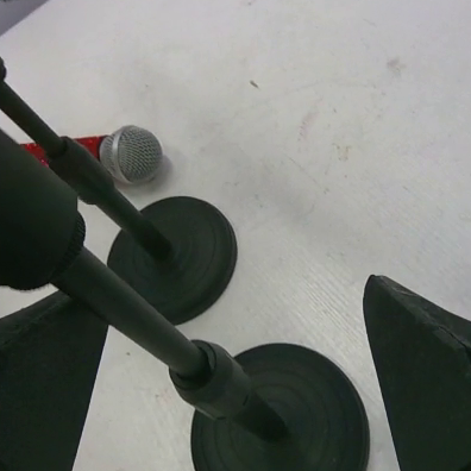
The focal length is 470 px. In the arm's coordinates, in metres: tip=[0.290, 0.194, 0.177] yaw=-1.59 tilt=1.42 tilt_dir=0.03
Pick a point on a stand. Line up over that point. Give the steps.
Stand: at (280, 432)
Where the gripper would land: (322, 393)
Error right in the picture ≈ -0.026 m
Error up in the picture ≈ -0.022 m
Picture right, in the arm's axes = (cos(yaw), sin(yaw)) = (cos(-1.59), sin(-1.59)) = (-0.019, -1.000)
Picture up, in the arm's axes = (-sin(yaw), cos(yaw)) = (1.000, -0.019)
Move = error right * picture right + error up * picture up = -0.026 * (-0.019, -1.000) + (-0.022) * (1.000, -0.019) = (-0.022, 0.026) m
Goal = tip + move = (0.290, 0.194) + (-0.022, 0.026) = (0.268, 0.220) m
Distance to move = sqrt((-0.022)^2 + 0.026^2) = 0.034 m
Lined up to begin with (within 0.02 m)? 0.034 >= 0.02, so no
